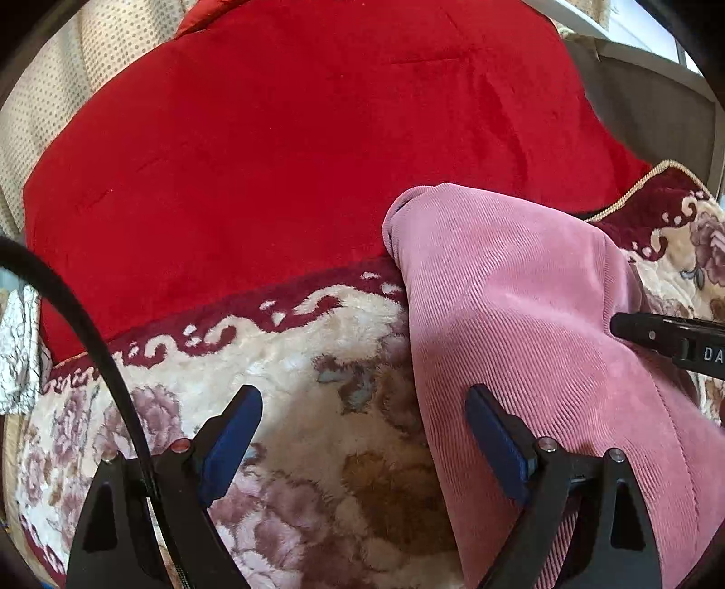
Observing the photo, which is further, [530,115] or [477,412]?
[530,115]

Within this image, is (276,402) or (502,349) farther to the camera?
(276,402)

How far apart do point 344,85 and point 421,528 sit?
1.427 ft

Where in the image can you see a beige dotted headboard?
(59, 91)

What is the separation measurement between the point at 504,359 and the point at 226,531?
0.195 metres

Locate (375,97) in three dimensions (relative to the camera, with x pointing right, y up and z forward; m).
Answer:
(0.018, 0.271, 0.275)

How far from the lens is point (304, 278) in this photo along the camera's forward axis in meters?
0.289

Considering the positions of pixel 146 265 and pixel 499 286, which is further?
pixel 146 265

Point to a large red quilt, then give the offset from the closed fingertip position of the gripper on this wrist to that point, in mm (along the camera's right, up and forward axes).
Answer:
[295,158], offset (-81, 221, 166)

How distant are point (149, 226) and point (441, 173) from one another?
0.406 metres

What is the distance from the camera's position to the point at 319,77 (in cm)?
26.7

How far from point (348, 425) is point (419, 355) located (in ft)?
0.201

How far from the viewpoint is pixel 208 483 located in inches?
2.48

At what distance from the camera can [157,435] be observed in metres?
0.185

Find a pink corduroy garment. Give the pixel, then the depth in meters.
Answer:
[520, 317], 0.115 meters

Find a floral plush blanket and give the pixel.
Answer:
(295, 362)

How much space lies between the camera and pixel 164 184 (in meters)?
0.295

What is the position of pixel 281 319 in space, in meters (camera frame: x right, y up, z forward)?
(-0.072, -0.008, 0.242)

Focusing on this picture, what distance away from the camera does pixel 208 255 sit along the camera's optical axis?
0.320 meters

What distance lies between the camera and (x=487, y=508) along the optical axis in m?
0.079

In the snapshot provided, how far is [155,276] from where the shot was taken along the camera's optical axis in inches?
12.57
